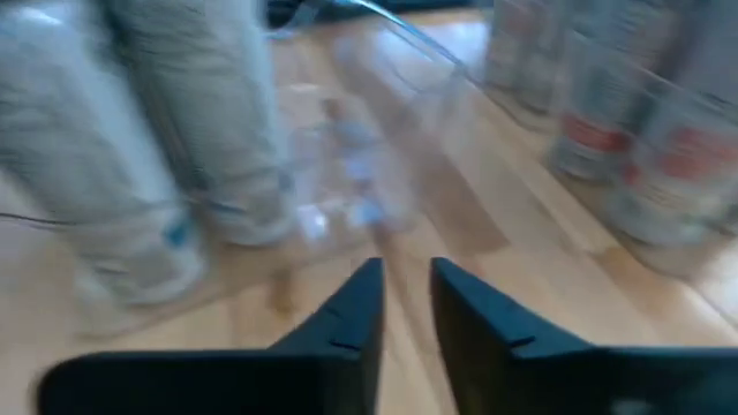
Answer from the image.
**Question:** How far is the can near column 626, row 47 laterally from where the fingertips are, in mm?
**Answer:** 147 mm right

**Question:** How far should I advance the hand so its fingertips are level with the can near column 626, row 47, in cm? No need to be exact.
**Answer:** 16 cm

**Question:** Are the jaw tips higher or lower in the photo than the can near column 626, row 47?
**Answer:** lower

